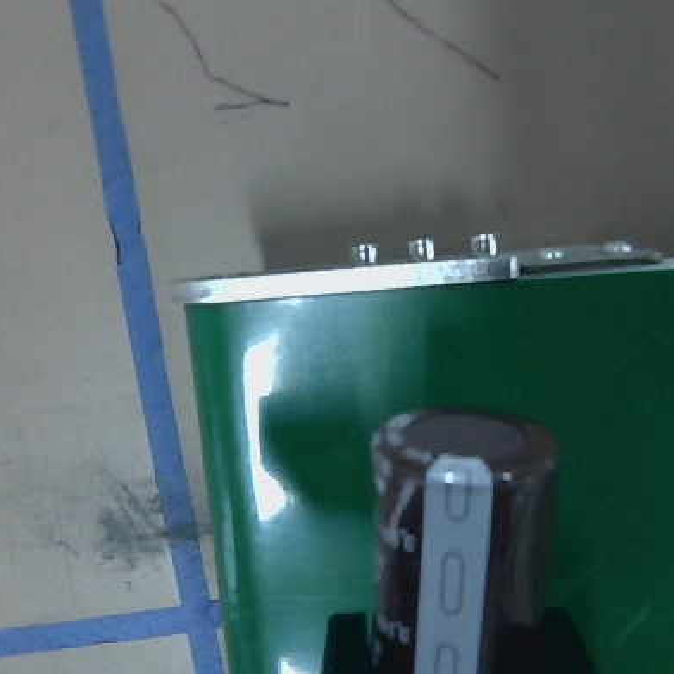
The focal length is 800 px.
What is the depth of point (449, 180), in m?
0.25
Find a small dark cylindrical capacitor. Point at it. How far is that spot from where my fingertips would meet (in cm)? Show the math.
Where the fingertips would meet: at (445, 661), depth ≈ 16.0 cm
Small dark cylindrical capacitor: at (466, 480), depth ≈ 12.3 cm
Forward = object depth − fingertip depth = 12.3 − 16.0 = -3.7 cm
Right of the fingertips ≈ 0.0 cm
Down from the fingertips ≈ -4.2 cm
Distance = √(forward² + right² + down²) = √((-3.7)² + 0.0² + (-4.2)²) = 5.6 cm
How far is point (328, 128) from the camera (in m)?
0.25
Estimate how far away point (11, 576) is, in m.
0.27
